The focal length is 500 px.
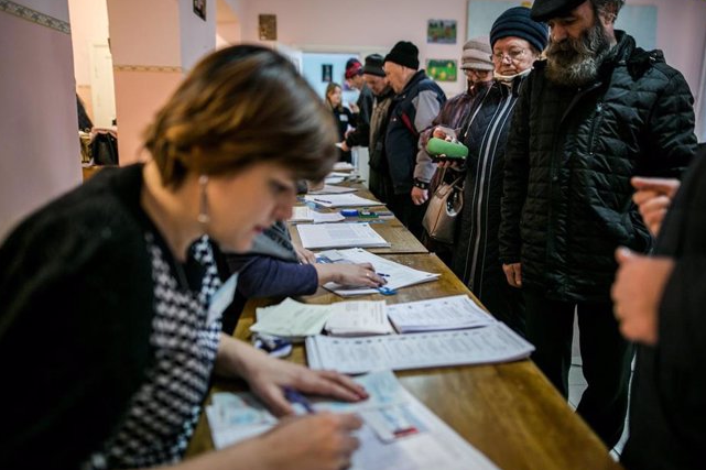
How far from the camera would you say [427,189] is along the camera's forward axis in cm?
291

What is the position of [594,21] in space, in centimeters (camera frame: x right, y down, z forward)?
(67, -60, 139)

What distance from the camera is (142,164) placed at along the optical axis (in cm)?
72

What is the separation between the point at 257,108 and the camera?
0.64 meters

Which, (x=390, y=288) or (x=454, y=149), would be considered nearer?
(x=390, y=288)

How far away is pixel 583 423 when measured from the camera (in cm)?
79

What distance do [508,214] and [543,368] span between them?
511 millimetres

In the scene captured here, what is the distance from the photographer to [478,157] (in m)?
2.13

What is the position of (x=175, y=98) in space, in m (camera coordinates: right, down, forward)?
(-0.23, -0.18, 0.67)

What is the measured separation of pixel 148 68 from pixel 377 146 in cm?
176

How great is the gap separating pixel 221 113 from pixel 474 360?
2.16 ft

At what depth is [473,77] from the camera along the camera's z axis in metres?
2.50

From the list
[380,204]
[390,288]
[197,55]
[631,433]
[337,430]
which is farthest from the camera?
[197,55]

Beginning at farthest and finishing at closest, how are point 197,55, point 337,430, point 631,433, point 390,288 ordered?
point 197,55 > point 390,288 > point 631,433 > point 337,430

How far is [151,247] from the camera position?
637mm

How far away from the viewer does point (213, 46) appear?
478 cm

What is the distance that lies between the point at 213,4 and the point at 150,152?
4.73m

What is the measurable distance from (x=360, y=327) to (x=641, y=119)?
3.08 ft

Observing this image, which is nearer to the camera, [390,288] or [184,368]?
[184,368]

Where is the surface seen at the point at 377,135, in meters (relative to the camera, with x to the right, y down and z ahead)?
(0.18, -0.72, 3.67)

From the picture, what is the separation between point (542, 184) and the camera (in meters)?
1.51

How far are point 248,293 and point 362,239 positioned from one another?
2.45ft

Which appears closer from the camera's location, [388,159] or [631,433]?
[631,433]
